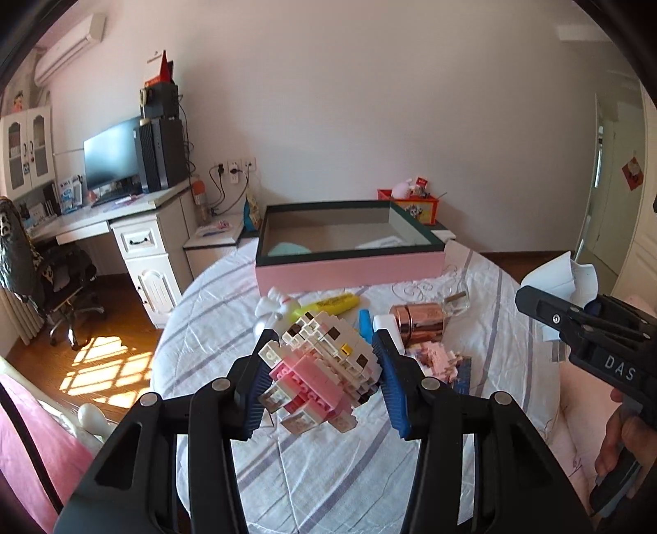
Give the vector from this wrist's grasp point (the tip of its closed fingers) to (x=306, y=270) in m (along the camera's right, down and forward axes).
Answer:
(-0.022, -0.036, 0.207)

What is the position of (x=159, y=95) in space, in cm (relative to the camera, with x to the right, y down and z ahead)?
(-82.1, -87.5, 83.6)

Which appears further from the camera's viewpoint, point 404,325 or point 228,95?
point 228,95

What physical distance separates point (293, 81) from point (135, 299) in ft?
5.801

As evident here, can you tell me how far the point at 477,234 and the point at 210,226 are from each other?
1918mm

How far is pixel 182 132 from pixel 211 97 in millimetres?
262

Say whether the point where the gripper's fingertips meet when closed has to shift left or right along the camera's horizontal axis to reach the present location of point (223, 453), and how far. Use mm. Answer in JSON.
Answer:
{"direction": "left", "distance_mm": 25}

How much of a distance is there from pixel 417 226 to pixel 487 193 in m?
1.641

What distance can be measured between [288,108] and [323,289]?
1282 millimetres

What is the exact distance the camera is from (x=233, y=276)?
38.5cm

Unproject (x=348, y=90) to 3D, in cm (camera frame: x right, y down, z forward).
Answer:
(14.7, -103.3, 118.4)

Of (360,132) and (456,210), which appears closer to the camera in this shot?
(360,132)

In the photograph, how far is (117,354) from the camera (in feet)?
3.368

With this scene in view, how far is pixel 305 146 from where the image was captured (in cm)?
133.3

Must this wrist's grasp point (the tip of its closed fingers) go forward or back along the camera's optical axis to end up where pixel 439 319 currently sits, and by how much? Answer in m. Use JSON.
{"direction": "forward", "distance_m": 0.115}

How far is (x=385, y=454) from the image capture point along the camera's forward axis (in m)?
0.157

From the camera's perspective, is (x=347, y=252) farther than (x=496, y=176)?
No

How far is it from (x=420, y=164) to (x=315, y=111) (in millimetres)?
730

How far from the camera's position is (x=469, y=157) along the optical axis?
142.5 centimetres

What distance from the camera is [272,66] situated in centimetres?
106.0

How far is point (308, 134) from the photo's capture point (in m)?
1.299

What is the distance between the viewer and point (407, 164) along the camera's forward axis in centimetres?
143.6

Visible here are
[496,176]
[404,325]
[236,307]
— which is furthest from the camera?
[496,176]

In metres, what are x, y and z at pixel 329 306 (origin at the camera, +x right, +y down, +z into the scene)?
(0.007, 0.041, 0.293)

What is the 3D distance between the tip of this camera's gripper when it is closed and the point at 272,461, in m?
0.124

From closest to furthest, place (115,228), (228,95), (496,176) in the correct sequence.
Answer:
1. (115,228)
2. (228,95)
3. (496,176)

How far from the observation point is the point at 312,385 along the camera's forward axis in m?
0.073
